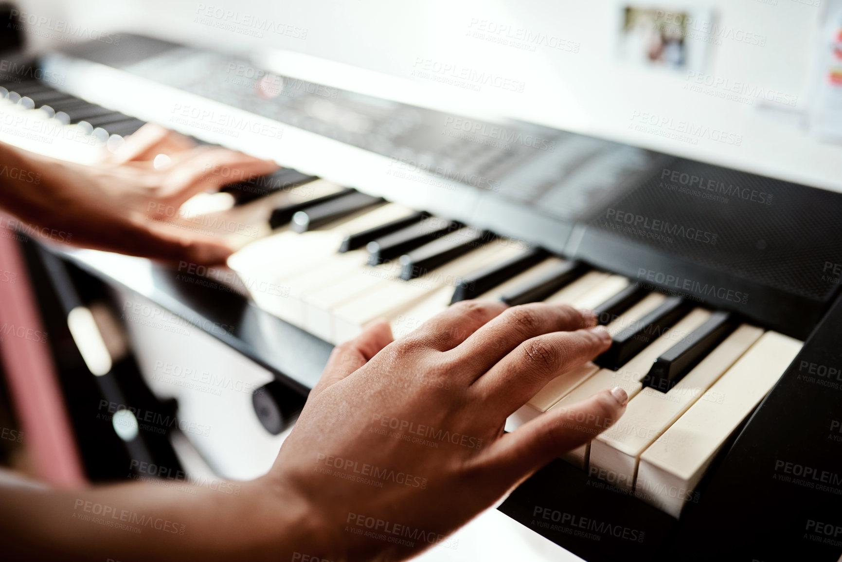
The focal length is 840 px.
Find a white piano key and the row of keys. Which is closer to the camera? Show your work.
White piano key: at (710, 425), depth ≈ 41.2 cm
Row of keys: at (454, 263), depth ≈ 55.1 cm
Compare the depths: 41.2 < 55.1
Closer to the camera: white piano key
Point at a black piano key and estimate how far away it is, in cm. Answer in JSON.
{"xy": [496, 275], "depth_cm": 52.4}
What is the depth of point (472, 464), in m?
0.40
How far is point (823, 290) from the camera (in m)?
0.47
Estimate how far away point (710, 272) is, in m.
0.49
